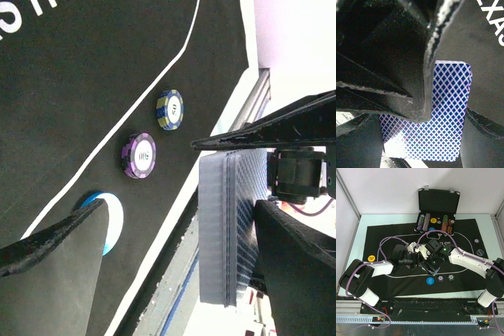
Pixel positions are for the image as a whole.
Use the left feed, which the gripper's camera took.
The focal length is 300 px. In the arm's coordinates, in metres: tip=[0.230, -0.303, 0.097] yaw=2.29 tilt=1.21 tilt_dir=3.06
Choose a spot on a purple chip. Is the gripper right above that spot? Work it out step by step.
Purple chip: at (138, 156)
Spot straight below the gripper: (179, 204)
Error right in the picture ≈ 0.084 m (measured in the arm's xy plane; from this camera angle, the point appears left of the landing spot)
Error up in the picture ≈ 0.009 m
Picture right, in the arm's axes = (cos(yaw), sin(yaw)) = (cos(2.29), sin(2.29)) = (-0.659, 0.752)
Picture up, in the arm's axes = (-sin(yaw), cos(yaw)) = (-0.752, -0.659)
Move = error right × picture right + error up × picture up = 0.084 × (-0.659, 0.752) + 0.009 × (-0.752, -0.659) = (-0.062, 0.057) m
Target = tip + move = (0.230, -0.303) + (-0.062, 0.057) = (0.168, -0.246) m
Distance to move = √((-0.062)² + 0.057²) = 0.084 m
Lined up (within 0.02 m)? 0.084 ≥ 0.02, so no
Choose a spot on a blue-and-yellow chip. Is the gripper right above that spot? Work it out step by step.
Blue-and-yellow chip: at (170, 110)
Spot straight below the gripper: (179, 204)
Error right in the picture ≈ 0.141 m (measured in the arm's xy plane; from this camera angle, the point appears left of the landing spot)
Error up in the picture ≈ 0.048 m
Picture right, in the arm's axes = (cos(yaw), sin(yaw)) = (cos(2.29), sin(2.29)) = (-0.659, 0.752)
Picture up, in the arm's axes = (-sin(yaw), cos(yaw)) = (-0.752, -0.659)
Move = error right × picture right + error up × picture up = 0.141 × (-0.659, 0.752) + 0.048 × (-0.752, -0.659) = (-0.129, 0.074) m
Target = tip + move = (0.230, -0.303) + (-0.129, 0.074) = (0.101, -0.229) m
Distance to move = √((-0.129)² + 0.074²) = 0.149 m
Lined up (within 0.02 m)? 0.149 ≥ 0.02, so no
